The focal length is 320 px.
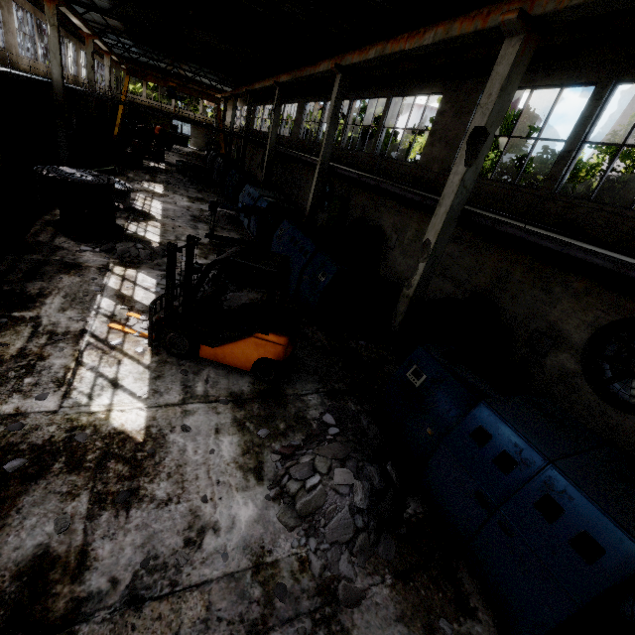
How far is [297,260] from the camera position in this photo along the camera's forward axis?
10328mm

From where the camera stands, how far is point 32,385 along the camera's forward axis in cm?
505

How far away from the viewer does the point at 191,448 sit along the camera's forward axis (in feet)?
15.7

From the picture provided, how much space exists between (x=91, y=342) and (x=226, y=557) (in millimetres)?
4815

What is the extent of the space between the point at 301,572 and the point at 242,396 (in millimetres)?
2989

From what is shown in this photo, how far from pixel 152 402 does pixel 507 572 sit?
18.2 feet

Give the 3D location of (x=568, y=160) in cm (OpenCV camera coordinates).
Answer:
(666, -418, 845)

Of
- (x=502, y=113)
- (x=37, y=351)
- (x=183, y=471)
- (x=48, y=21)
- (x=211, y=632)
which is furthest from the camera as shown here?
(x=48, y=21)

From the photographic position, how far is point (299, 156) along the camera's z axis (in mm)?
19281

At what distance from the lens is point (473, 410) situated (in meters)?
4.63

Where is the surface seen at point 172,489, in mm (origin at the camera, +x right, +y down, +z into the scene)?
(-1922, 2277, 4199)

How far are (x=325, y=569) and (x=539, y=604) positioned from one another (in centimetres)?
237

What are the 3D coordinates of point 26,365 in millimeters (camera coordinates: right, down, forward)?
(-4912, 812, 5355)

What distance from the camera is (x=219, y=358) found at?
635cm

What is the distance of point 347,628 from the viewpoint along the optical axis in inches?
134

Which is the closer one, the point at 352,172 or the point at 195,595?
the point at 195,595

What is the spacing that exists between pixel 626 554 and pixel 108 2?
3460 centimetres

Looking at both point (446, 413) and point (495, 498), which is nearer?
point (495, 498)

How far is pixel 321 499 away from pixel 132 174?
2449cm

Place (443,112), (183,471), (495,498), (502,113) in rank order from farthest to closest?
(443,112)
(502,113)
(183,471)
(495,498)

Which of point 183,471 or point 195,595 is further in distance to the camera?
point 183,471

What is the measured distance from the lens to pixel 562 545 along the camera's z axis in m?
3.44

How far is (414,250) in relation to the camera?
1352cm
